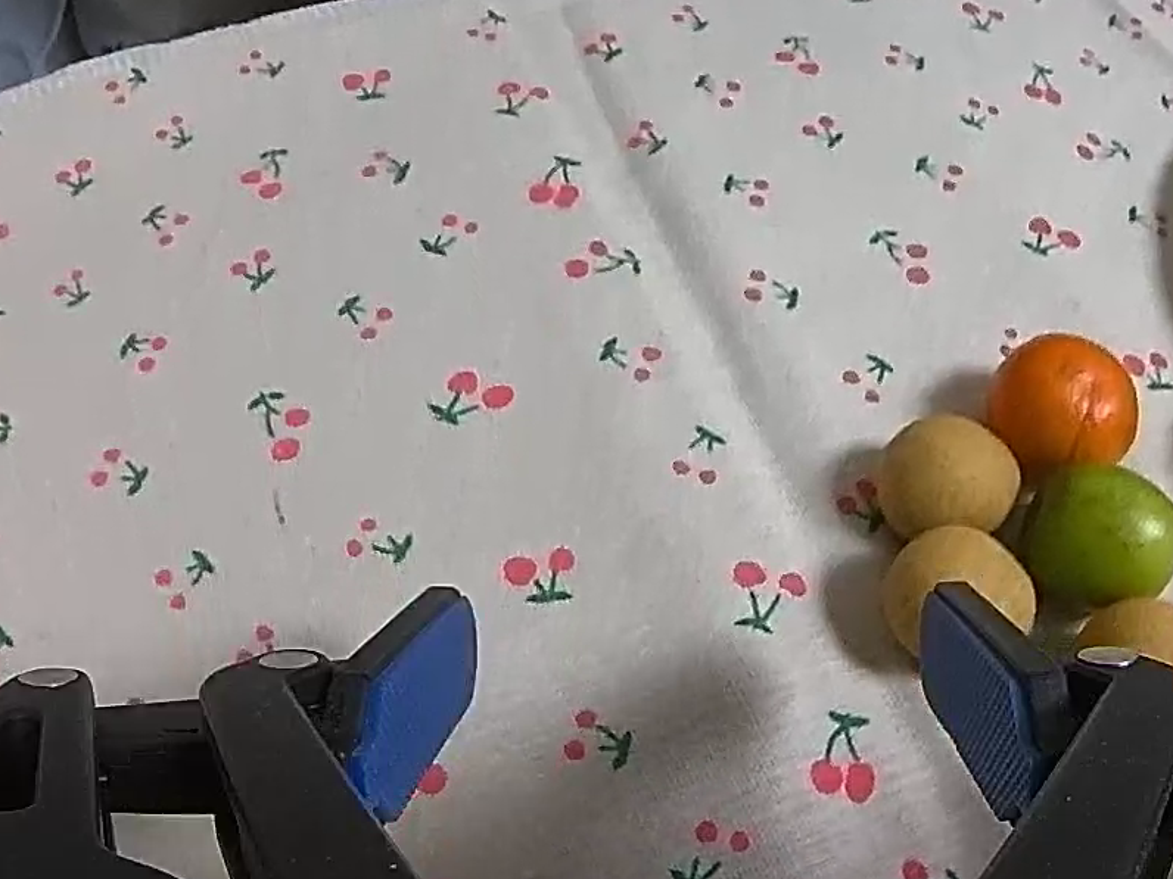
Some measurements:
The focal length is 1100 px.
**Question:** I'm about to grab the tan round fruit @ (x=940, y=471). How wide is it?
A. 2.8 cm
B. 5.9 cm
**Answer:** A

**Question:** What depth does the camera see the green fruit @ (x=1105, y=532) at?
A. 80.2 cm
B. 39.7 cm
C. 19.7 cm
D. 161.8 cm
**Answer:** C

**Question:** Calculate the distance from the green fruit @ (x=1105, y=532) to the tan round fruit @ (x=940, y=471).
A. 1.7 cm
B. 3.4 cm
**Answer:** B

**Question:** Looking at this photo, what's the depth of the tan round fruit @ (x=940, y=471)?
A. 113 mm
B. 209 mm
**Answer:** B

